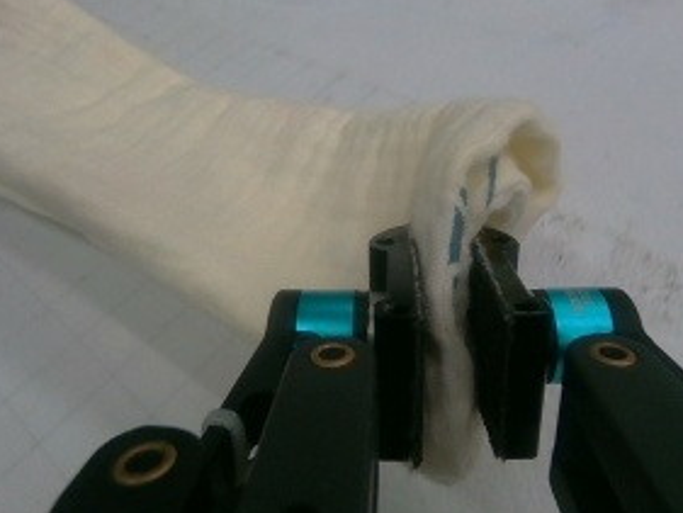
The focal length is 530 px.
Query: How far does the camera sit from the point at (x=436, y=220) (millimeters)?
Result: Estimated at 98 millimeters.
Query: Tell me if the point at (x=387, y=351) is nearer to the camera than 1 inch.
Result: No
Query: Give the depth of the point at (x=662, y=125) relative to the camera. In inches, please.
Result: The point at (x=662, y=125) sits about 6.8 inches away.
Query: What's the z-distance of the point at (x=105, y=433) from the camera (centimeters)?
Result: I'd say 14.4 centimeters.
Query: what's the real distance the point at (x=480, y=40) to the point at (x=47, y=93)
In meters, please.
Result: 0.175 meters or so.
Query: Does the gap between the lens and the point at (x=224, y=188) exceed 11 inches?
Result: No
